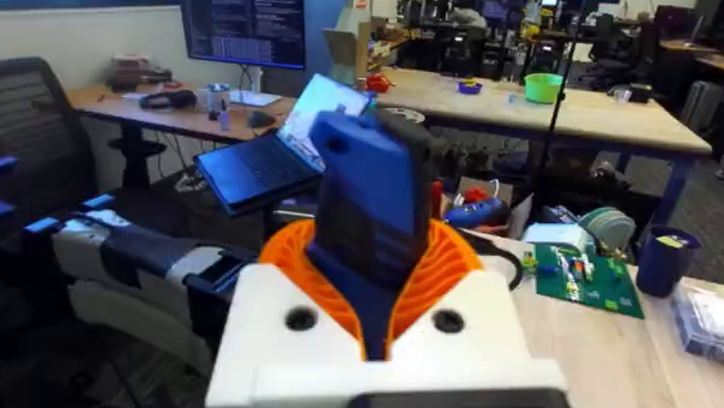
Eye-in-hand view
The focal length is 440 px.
am i right that the point at (127, 243) is further from camera than the point at (571, 185)
A: Yes B: No
Answer:
B
Find the depth of the point at (143, 76).
A: 0.59 m B: 4.41 m C: 1.15 m D: 2.25 m
Answer:
D
Please compare the point at (694, 157) and the point at (563, 341) and say which is nearer to the camera.
A: the point at (563, 341) B: the point at (694, 157)
Answer:
A
What's the z-distance of the point at (427, 96) from the camera?
A: 7.30 m B: 2.34 m C: 4.14 m D: 1.33 m
Answer:
B
Find the distance between the point at (673, 295) and the camera.
A: 0.71 m B: 1.23 m C: 2.15 m D: 0.40 m
Answer:
A
Judging from the image, how far is the point at (563, 341) from the point at (694, 157)?
A: 0.77 m B: 7.83 m C: 3.61 m D: 1.67 m
Answer:
D
